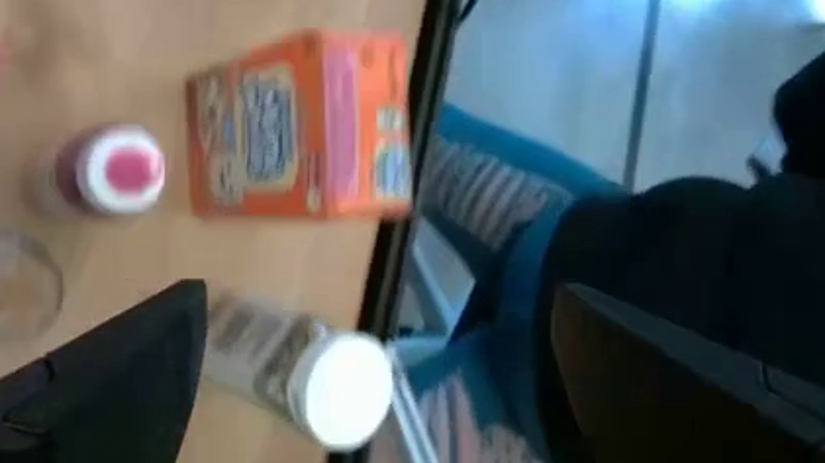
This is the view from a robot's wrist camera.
After a 90-degree counterclockwise rotation of the image, is the white-lidded jar positioned below or above the red-capped bottle at column 106, row 175?
=> Above.
Of the two upright gridlines in a rule-of-thirds overlay, which one, left or right, is more distant from the red-capped bottle at column 106, row 175?
=> Right.
